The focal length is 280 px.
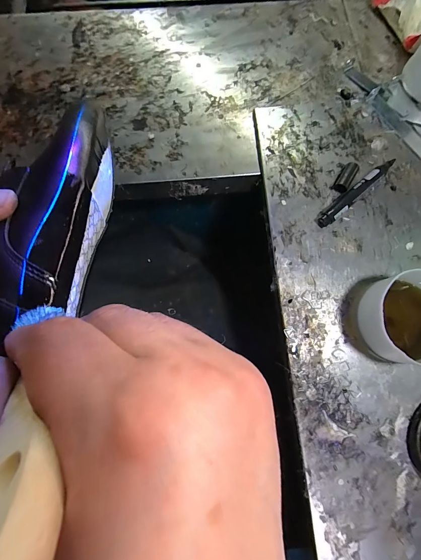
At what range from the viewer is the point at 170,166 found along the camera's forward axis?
0.368 metres

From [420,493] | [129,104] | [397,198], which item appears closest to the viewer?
[420,493]

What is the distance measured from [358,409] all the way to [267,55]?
487mm

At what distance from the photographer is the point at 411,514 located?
28.1 cm

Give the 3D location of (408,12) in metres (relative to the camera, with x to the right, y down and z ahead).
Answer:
(0.268, -0.362, 0.377)

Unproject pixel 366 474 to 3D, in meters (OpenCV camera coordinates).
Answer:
(0.161, 0.200, 0.287)

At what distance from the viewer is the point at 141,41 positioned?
41.5 cm

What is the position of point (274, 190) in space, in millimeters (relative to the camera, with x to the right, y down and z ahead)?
(81, -113, 352)

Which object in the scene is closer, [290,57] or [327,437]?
[327,437]

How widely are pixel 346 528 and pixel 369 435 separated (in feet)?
0.300

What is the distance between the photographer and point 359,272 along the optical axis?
330 millimetres

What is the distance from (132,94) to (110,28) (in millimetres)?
131

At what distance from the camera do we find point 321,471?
0.949ft

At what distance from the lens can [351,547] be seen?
275 mm

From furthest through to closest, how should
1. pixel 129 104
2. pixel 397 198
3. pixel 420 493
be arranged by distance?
pixel 129 104 > pixel 397 198 > pixel 420 493

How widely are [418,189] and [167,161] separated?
1.058ft

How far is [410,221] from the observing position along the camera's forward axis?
344 mm

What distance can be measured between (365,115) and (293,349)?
1.069 ft

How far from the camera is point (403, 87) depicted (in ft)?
1.254

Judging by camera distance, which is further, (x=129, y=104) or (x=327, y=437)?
(x=129, y=104)

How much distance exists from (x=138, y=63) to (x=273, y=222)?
1.013 feet

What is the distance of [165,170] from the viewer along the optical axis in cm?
36.6

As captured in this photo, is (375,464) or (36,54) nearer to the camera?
(375,464)
